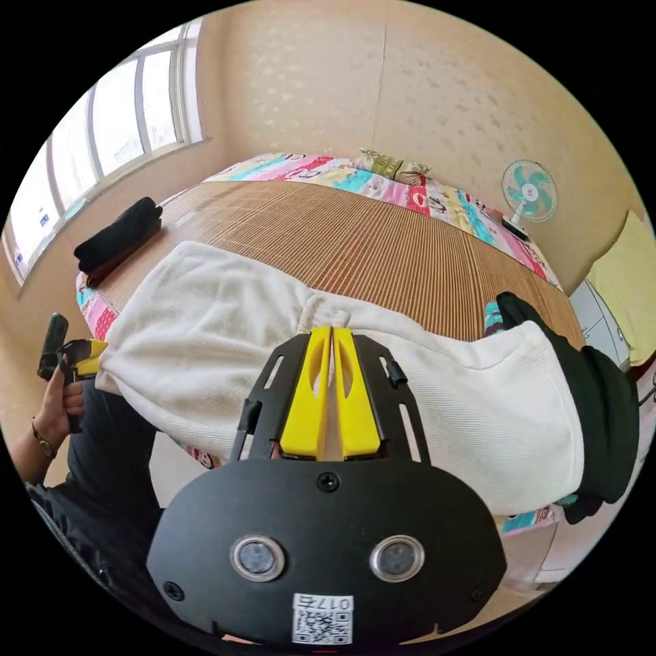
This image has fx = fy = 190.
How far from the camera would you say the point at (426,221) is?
It's roughly 61 centimetres from the lens.
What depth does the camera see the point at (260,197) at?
It's about 64 centimetres away.
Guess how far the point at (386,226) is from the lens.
It's about 55 centimetres away.
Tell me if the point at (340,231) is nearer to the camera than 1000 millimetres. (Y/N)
Y
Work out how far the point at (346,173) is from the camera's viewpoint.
About 88 centimetres from the camera.
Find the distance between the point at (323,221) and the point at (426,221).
It comes to 41 centimetres.
